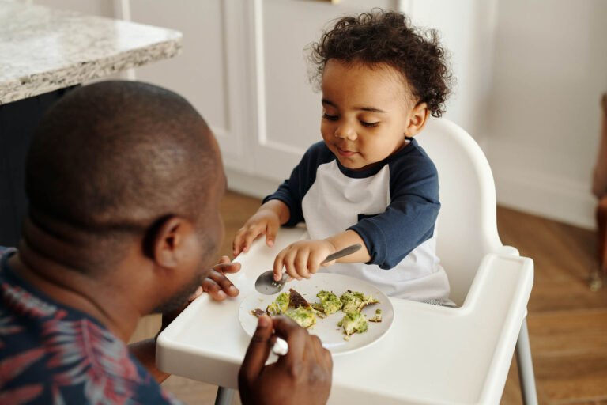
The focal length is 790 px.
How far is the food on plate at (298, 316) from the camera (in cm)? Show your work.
Endpoints: (288, 308), (314, 325)
Real span ≈ 4.3 cm
Span in pixels = √((314 − 288)² + (325 − 308)²) = 31 px
Depth = focal length × real span ÷ span in pixels = 790 × 4.3 ÷ 31 = 109.6 cm
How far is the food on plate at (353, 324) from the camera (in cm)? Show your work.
Endpoints: (337, 324), (368, 324)
Real span ≈ 4.2 cm
Span in pixels = 368 − 337 = 31 px
Depth = focal length × real span ÷ span in pixels = 790 × 4.2 ÷ 31 = 107.0 cm
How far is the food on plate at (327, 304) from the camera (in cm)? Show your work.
Endpoints: (317, 303), (342, 303)
Real span ≈ 3.6 cm
Span in pixels = 342 − 317 = 25 px
Depth = focal length × real span ÷ span in pixels = 790 × 3.6 ÷ 25 = 113.8 cm
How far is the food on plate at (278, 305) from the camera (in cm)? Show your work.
Endpoints: (289, 293), (269, 315)
Real span ≈ 4.4 cm
Span in pixels = √((289 − 269)² + (315 − 293)²) = 30 px
Depth = focal length × real span ÷ span in pixels = 790 × 4.4 ÷ 30 = 115.9 cm
